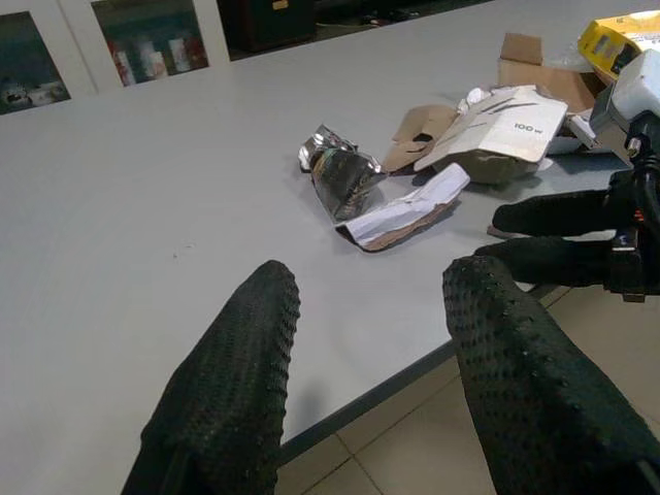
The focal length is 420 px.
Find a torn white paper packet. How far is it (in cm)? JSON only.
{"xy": [384, 226], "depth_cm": 28.9}
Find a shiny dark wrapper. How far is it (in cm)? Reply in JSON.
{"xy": [344, 175], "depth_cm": 31.5}
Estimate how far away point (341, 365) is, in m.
0.215
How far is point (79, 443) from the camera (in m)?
0.192
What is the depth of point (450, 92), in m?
0.519
